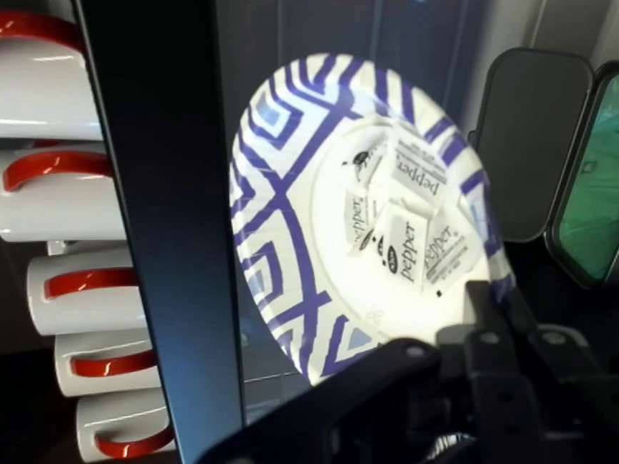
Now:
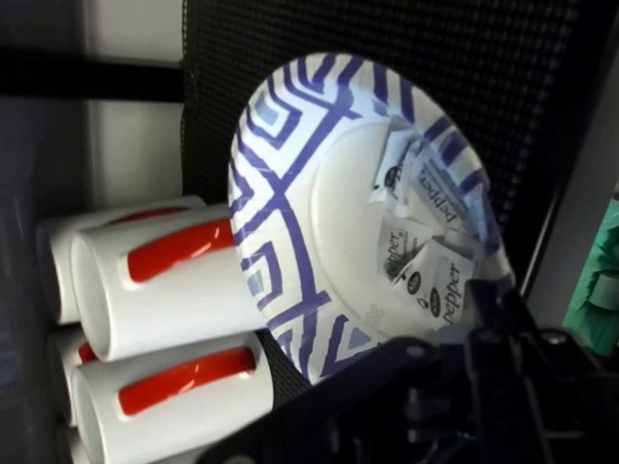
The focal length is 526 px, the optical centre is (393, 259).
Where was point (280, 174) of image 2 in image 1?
moved
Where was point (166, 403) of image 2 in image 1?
[35, 194]
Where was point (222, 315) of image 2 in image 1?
[41, 115]
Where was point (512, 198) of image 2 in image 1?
out of view
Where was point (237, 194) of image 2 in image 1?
moved
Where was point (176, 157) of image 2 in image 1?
out of view
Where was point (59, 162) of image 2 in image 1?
out of view
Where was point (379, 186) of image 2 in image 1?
out of view
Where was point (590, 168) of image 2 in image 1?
out of view
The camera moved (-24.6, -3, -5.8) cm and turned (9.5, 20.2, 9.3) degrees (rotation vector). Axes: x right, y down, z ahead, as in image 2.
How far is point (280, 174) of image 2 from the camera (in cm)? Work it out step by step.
In image 1: it moved, so can't triangulate
Depth ≈ 21.3 cm
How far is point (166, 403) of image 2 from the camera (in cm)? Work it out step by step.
In image 1: (35, 194)
Lens distortion: small
With the camera's turn undone = (35, 194) rotated by (-9.5, -20.2, -9.3) degrees = (-345, 377)
Disparity in x = -345 − 166 = -511 px
Pixels from centre = -345 − 393 = -738 px
Depth = (focal length × move right − pixels from centre × move ahead) ÷ disparity = (526 × (-24.6) − (-738) × (-5.8)) ÷ (-511) = (-12939.6 − 4280.4) ÷ (-511) = -17220 ÷ (-511) = 33.7 cm
